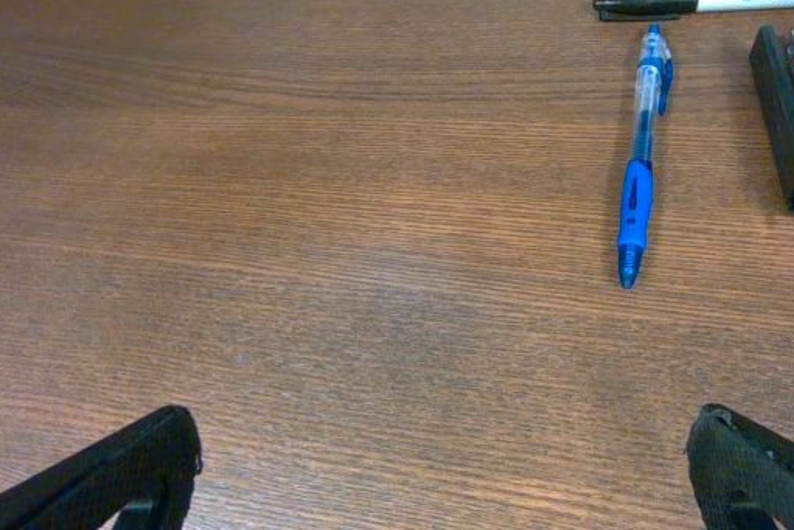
Please state the horizontal and vertical adjustment that aligns the gripper's axis with the marker at [644, 3]. Round it.
Translate 4 inches to the right and 3 inches up.
Can you tell how far the marker at [644, 3] is from the camera? Round it.
The marker at [644, 3] sits about 10 inches away.
To center the blue pen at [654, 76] on the gripper's axis, what sideways and vertical motion is required? Round it.
Approximately 4 inches to the right and 2 inches up.
5 inches forward along the gripper axis — would that still leave it short of the blue pen? Reply YES or NO.
YES.
